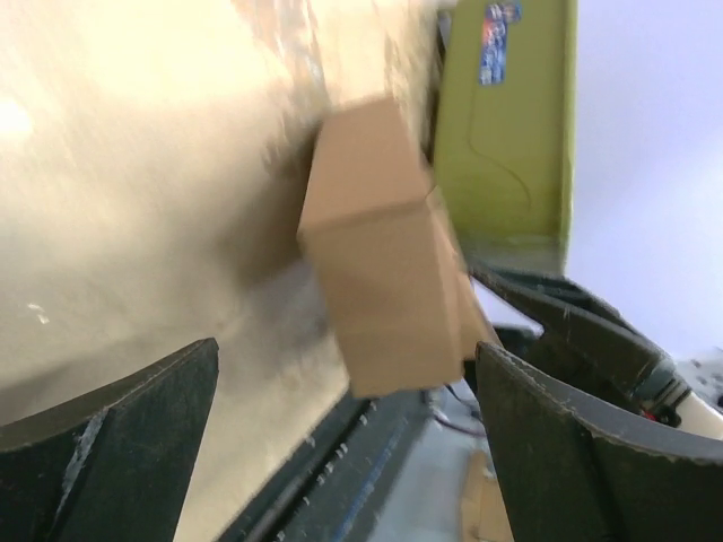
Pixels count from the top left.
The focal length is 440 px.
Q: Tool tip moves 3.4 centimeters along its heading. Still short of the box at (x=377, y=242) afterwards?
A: Yes
